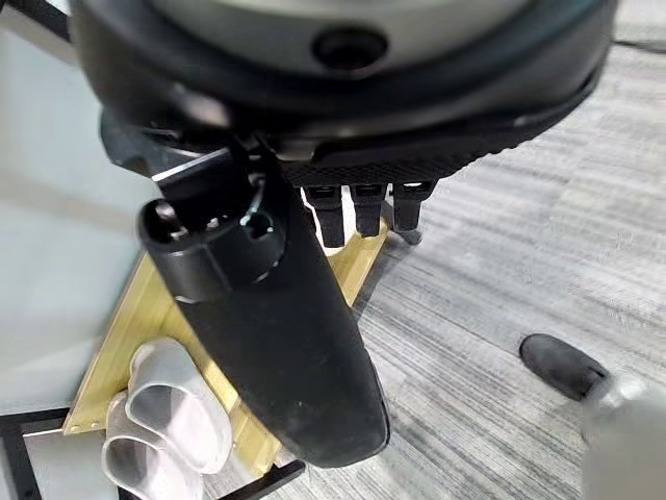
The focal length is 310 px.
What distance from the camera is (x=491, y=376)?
0.536 m

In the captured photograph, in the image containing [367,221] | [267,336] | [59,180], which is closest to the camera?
[267,336]

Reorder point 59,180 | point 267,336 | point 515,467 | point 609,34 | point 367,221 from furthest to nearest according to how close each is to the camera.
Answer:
point 515,467 > point 59,180 > point 367,221 > point 267,336 > point 609,34

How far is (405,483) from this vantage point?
56.7 centimetres

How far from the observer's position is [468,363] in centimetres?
55.7

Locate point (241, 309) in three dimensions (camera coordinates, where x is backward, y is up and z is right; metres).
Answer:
(-0.061, -0.010, -0.017)

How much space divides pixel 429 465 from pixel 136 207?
0.629 meters

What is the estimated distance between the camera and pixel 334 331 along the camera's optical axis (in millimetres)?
73

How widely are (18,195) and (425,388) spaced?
648 millimetres

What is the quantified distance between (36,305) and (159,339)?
15.2 cm

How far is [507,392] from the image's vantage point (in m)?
0.521

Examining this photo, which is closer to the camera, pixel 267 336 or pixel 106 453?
pixel 267 336

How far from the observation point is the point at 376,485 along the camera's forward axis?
1.938ft

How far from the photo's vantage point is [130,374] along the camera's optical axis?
0.487m

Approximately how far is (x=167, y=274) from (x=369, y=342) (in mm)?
633

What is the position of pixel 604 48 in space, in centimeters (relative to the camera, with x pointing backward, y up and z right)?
(-4.5, 3.0, 3.9)

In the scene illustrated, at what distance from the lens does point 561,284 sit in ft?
1.698

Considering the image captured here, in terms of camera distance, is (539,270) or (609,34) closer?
(609,34)

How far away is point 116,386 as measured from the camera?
0.489 m

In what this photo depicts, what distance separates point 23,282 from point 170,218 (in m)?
0.482

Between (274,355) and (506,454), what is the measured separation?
1.973ft

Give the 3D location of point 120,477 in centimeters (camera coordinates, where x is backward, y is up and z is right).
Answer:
(-42.0, -29.1, -28.1)
